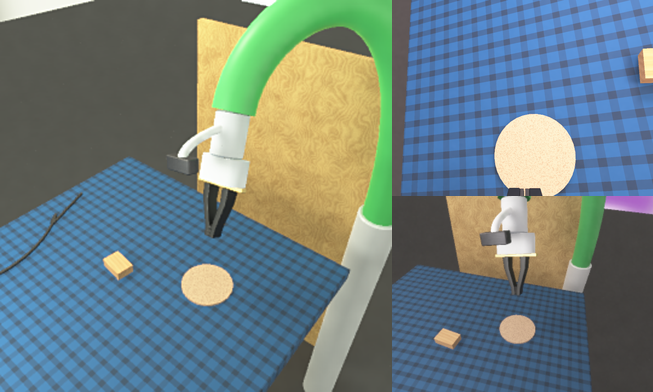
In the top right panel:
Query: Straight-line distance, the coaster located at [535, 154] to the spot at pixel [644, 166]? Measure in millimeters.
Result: Estimated: 113 mm.
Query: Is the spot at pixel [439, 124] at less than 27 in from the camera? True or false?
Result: True.
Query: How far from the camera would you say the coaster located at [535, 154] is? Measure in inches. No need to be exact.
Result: Close to 9 in.
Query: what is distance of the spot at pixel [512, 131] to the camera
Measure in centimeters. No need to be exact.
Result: The camera is 24 cm from the spot at pixel [512, 131].
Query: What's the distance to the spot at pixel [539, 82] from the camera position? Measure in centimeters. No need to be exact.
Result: The spot at pixel [539, 82] sits about 25 cm away.
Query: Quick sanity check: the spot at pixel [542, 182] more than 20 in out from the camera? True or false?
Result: False.
